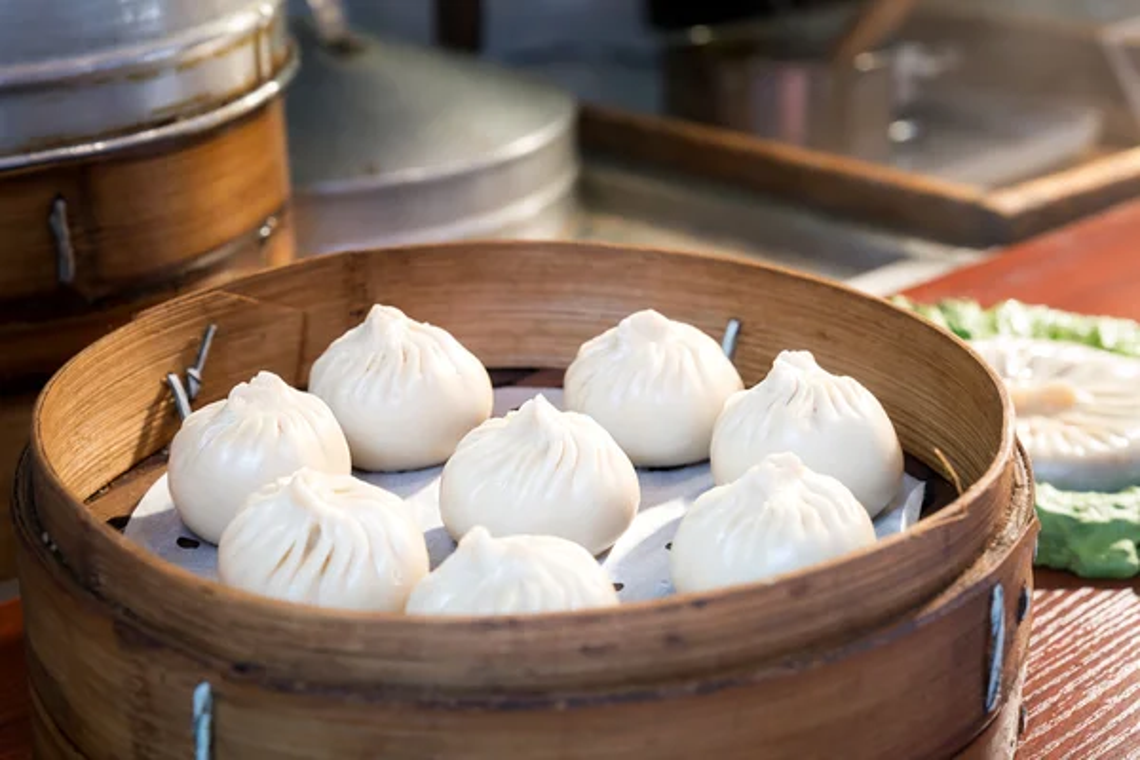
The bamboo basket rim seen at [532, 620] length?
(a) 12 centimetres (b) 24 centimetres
b
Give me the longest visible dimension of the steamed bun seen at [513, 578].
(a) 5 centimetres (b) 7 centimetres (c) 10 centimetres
a
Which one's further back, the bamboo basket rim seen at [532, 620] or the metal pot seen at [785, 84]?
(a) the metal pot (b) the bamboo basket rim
a
